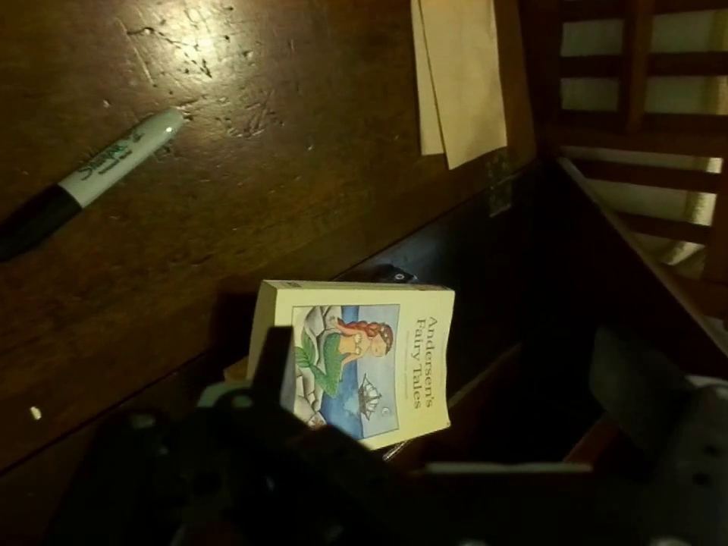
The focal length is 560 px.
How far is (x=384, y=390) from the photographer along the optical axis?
44.9 cm

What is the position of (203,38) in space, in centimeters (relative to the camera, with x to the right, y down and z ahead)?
(-10.2, -15.0, 35.2)

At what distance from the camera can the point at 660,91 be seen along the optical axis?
0.981 meters

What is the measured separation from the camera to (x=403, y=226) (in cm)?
51.9

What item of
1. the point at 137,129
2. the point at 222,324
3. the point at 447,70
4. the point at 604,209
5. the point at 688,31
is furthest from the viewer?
the point at 688,31

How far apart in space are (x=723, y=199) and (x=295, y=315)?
0.897 meters

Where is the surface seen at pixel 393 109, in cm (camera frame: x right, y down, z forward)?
(2.5, -14.0, 47.8)

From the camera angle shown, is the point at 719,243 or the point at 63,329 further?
the point at 719,243

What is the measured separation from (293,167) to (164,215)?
4.21 inches

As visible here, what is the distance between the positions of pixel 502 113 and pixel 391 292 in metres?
0.251

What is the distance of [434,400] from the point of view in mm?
495

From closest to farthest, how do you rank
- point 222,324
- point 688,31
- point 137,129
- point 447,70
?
point 137,129 → point 222,324 → point 447,70 → point 688,31

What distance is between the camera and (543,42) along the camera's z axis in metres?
1.032

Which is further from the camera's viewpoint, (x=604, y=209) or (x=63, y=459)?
(x=604, y=209)

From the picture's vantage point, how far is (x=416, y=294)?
46.8cm

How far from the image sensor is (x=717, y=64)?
2.978ft

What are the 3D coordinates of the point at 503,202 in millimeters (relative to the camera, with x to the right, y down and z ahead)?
(151, -77, 613)

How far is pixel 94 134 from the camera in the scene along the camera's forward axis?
0.319 meters

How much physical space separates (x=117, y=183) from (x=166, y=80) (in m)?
0.070

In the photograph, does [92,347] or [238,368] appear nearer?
[92,347]

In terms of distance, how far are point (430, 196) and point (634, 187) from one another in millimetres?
690

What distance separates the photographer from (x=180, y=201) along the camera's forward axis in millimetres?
366

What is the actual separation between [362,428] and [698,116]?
87.0cm
